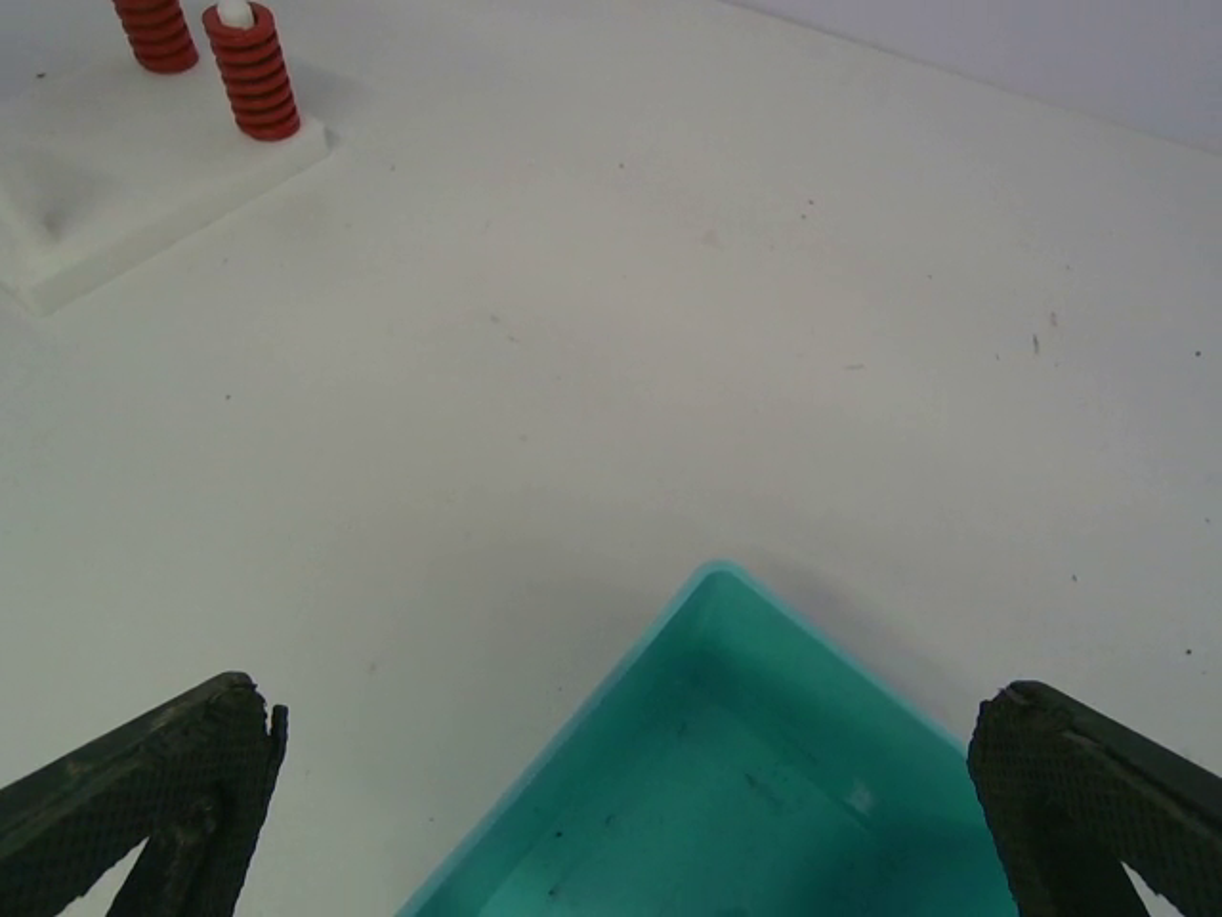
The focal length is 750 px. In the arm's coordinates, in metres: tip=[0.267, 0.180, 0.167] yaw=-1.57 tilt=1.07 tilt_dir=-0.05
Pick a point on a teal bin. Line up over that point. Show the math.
Teal bin: pixel (739, 774)
Going straight down, the gripper lands at: (571, 866)
Error right in the picture ≈ 0.053 m
Error up in the picture ≈ 0.027 m
Picture right, in the arm's axes = (cos(yaw), sin(yaw)) = (cos(-1.57), sin(-1.57)) = (0.001, -1.000)
Picture up, in the arm's axes = (-sin(yaw), cos(yaw)) = (1.000, 0.001)
Move = error right × picture right + error up × picture up = 0.053 × (0.001, -1.000) + 0.027 × (1.000, 0.001) = (0.027, -0.053) m
Goal = tip + move = (0.267, 0.180) + (0.027, -0.053) = (0.294, 0.127) m
Length of the move = √(0.027² + (-0.053)²) = 0.059 m
Already lined up (within 0.02 m)? 0.059 ≥ 0.02, so no
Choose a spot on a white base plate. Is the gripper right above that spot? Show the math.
White base plate: pixel (125, 157)
Going straight down, the gripper lands at: (571, 866)
Error right in the picture ≈ -0.226 m
Error up in the picture ≈ 0.302 m
Picture right, in the arm's axes = (cos(yaw), sin(yaw)) = (cos(-1.57), sin(-1.57)) = (0.001, -1.000)
Picture up, in the arm's axes = (-sin(yaw), cos(yaw)) = (1.000, 0.001)
Move = error right × picture right + error up × picture up = -0.226 × (0.001, -1.000) + 0.302 × (1.000, 0.001) = (0.302, 0.226) m
Goal = tip + move = (0.267, 0.180) + (0.302, 0.226) = (0.569, 0.406) m
Length of the move = √(0.302² + 0.226²) = 0.377 m
Lined up (within 0.02 m)? 0.377 ≥ 0.02, so no
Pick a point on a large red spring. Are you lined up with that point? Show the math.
Large red spring: pixel (249, 52)
Going straight down, the gripper lands at: (571, 866)
Error right in the picture ≈ -0.158 m
Error up in the picture ≈ 0.320 m
Picture right, in the arm's axes = (cos(yaw), sin(yaw)) = (cos(-1.57), sin(-1.57)) = (0.001, -1.000)
Picture up, in the arm's axes = (-sin(yaw), cos(yaw)) = (1.000, 0.001)
Move = error right × picture right + error up × picture up = -0.158 × (0.001, -1.000) + 0.320 × (1.000, 0.001) = (0.320, 0.158) m
Goal = tip + move = (0.267, 0.180) + (0.320, 0.158) = (0.587, 0.338) m
Length of the move = √(0.320² + 0.158²) = 0.357 m
Lined up (within 0.02 m)? 0.357 ≥ 0.02, so no
